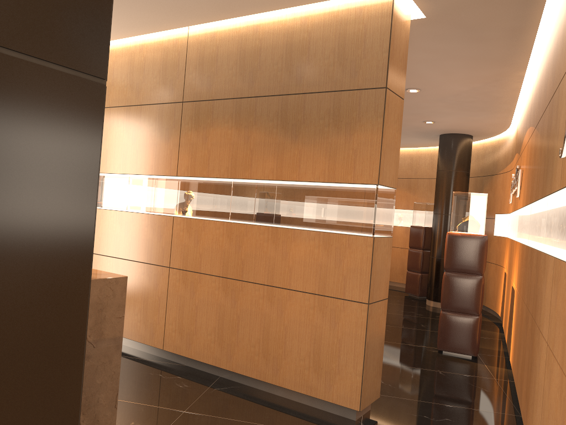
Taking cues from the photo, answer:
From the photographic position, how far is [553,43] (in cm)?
386

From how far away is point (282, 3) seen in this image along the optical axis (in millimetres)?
4071

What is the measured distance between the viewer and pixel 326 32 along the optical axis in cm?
406

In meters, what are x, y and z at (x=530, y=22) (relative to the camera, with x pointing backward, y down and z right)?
(-4.06, -1.57, 2.05)

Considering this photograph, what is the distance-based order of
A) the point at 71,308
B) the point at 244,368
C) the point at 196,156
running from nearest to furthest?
the point at 71,308
the point at 244,368
the point at 196,156

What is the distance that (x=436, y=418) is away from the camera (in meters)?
4.03

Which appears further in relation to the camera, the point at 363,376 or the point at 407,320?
the point at 407,320

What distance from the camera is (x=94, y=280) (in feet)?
8.60

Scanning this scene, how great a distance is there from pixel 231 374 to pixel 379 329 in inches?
57.7

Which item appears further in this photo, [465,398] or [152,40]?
[152,40]

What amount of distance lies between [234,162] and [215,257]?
2.94 ft

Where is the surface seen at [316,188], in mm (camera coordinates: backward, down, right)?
(-4056, -194, 277)

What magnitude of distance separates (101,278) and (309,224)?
6.17 feet

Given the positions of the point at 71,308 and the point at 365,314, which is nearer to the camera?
the point at 71,308

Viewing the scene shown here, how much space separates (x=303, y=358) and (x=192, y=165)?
83.2 inches

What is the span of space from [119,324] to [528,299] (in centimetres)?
333

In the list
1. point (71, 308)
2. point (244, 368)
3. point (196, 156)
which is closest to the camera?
point (71, 308)

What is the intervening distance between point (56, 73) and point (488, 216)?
9635 mm

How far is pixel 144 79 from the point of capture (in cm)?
524

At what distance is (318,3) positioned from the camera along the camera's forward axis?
4.11m

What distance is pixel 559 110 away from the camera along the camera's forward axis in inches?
126

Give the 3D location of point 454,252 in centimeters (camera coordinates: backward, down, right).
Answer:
(-599, 48, 209)

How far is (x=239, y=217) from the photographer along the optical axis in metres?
4.48
